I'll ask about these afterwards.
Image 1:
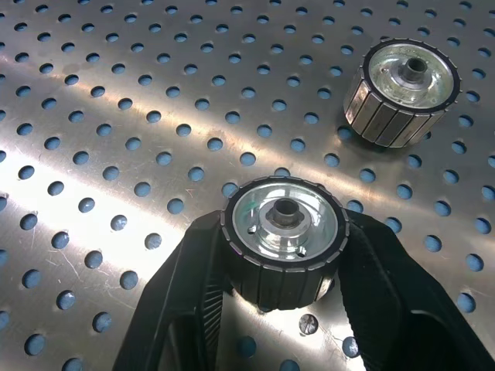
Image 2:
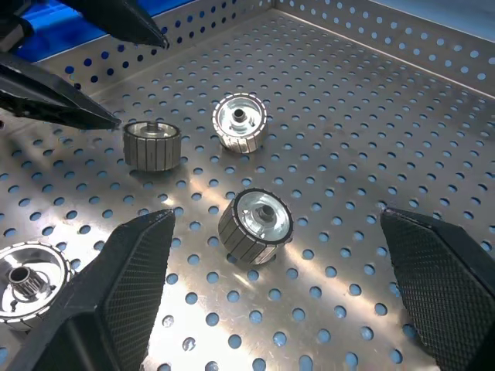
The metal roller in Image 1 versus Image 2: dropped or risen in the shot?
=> Risen
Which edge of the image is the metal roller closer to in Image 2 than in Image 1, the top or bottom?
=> Bottom
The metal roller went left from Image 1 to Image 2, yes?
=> Yes
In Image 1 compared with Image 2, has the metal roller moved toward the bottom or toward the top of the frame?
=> Toward the top
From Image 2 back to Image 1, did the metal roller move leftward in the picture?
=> No
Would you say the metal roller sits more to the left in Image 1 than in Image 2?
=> No
